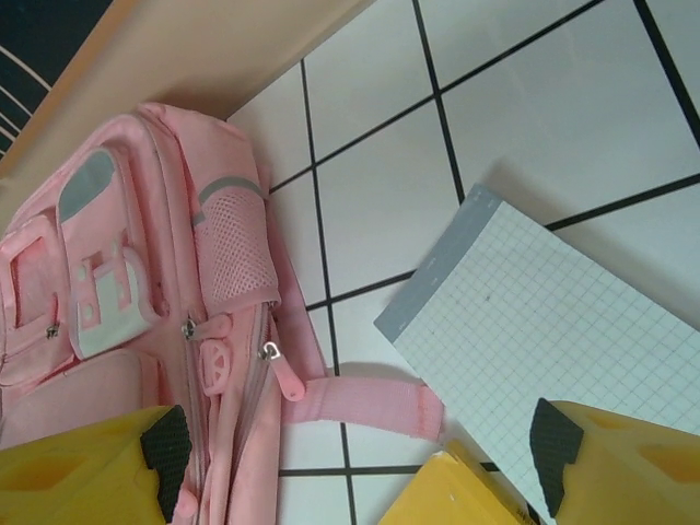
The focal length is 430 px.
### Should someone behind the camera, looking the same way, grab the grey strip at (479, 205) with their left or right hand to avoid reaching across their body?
Right.

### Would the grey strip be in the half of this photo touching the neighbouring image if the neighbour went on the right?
Yes.

